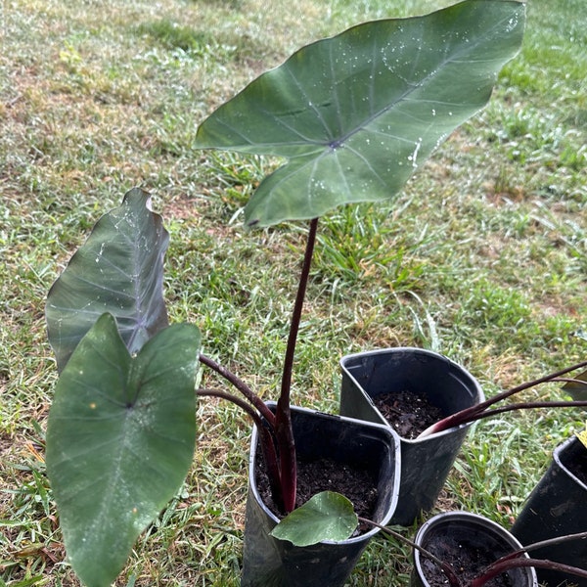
measured depth of the plant stem at (287, 385)	31.5 inches
Euclidean the plant stem at (287, 385)–the black plastic nursery pot at (427, 384)	12.7 inches
the pot rim at (342, 419) width (real)	6.2 inches
